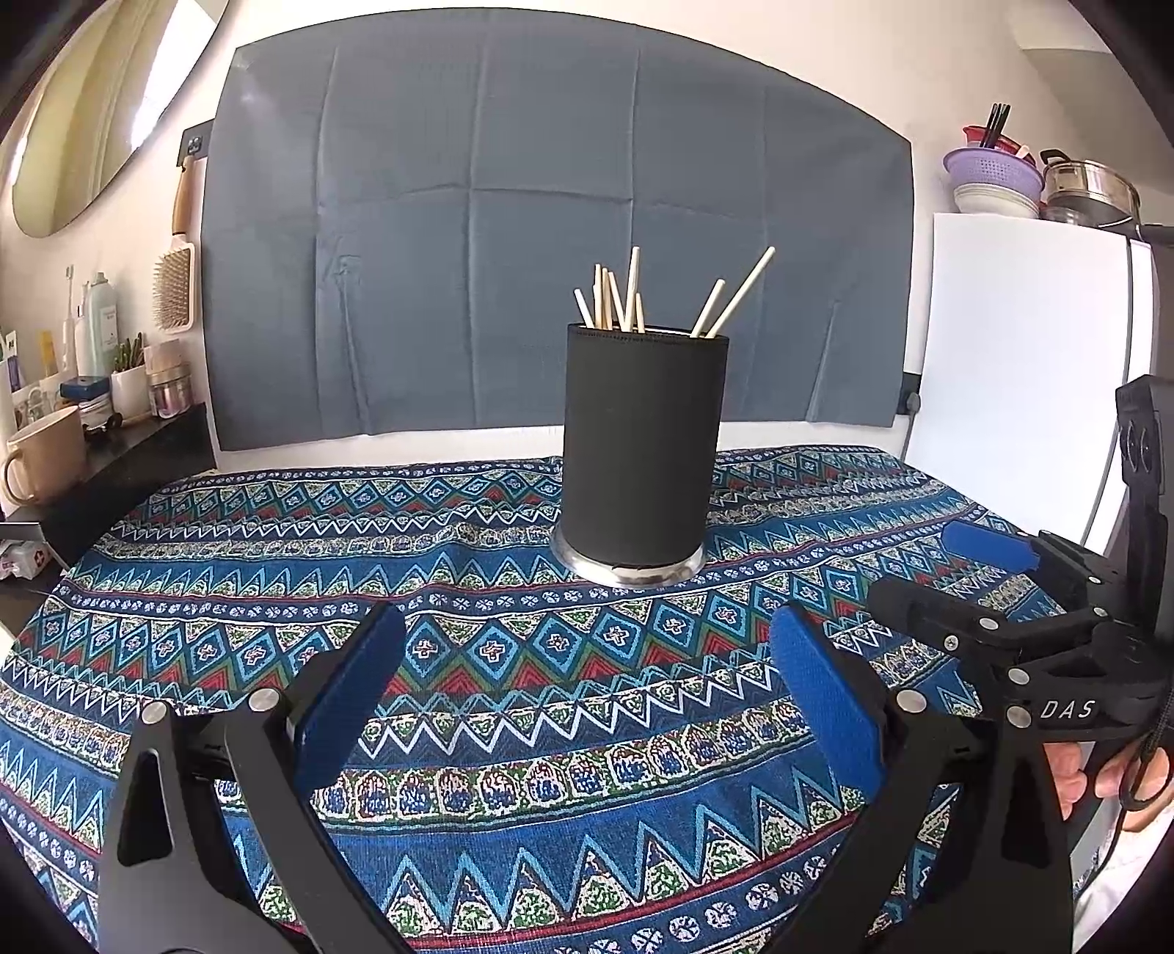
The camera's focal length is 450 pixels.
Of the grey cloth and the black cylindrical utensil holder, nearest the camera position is the black cylindrical utensil holder.
